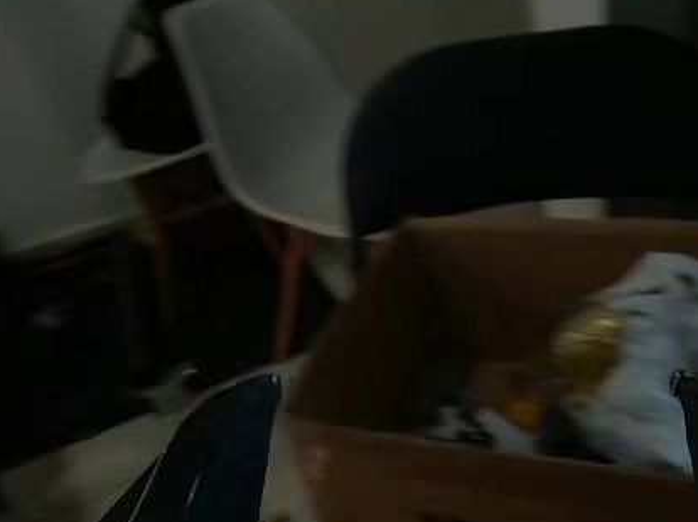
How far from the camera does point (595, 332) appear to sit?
480mm

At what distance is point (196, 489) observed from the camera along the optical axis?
0.080 metres

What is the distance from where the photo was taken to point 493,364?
0.686 m

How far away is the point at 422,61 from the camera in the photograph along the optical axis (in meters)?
0.715

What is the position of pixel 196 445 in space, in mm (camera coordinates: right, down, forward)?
(-19, 23, 87)

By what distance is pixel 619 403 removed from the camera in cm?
44.6

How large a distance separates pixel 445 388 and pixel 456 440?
5.39 inches

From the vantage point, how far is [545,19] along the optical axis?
83.6 cm

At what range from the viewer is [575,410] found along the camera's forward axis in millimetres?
470

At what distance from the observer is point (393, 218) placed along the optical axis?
0.694 metres

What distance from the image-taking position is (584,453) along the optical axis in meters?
0.463

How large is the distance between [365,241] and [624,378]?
0.319 metres

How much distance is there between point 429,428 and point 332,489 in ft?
0.530

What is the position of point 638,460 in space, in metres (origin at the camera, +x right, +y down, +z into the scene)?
(0.193, 0.134, 0.436)

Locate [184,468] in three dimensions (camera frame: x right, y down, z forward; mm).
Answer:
(-19, 25, 83)

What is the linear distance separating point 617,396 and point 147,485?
1.395 ft

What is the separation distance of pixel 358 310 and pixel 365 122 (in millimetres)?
224
